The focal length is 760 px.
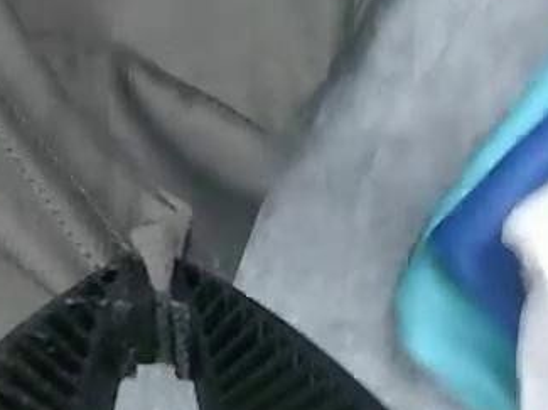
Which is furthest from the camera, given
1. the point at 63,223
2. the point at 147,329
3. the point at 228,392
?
the point at 63,223

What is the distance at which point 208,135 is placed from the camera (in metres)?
0.209

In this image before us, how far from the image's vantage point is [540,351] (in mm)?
193

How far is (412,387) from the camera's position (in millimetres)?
248

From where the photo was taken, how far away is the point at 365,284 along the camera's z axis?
0.773ft

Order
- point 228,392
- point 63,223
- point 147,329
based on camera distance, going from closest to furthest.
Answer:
1. point 228,392
2. point 147,329
3. point 63,223

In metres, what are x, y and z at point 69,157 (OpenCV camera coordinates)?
(-0.055, -0.013, 0.204)

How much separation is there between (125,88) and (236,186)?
0.042 metres

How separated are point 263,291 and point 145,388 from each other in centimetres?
4.7

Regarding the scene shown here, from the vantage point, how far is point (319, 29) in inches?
8.37

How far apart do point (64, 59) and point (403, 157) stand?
101mm

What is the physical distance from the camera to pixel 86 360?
10.6 centimetres

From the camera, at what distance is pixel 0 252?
0.206 meters

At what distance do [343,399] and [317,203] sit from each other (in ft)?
0.420

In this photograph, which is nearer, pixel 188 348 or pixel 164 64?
pixel 188 348

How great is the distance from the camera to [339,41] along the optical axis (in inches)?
8.43

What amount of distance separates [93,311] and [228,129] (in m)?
0.104

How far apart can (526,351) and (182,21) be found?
0.405 ft

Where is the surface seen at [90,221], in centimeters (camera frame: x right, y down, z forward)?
(-5.0, 0.5, 20.5)

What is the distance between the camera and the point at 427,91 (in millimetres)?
222

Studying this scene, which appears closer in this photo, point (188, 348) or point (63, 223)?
point (188, 348)

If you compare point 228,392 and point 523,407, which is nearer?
point 228,392

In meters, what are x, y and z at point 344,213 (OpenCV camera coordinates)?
(0.021, 0.002, 0.228)
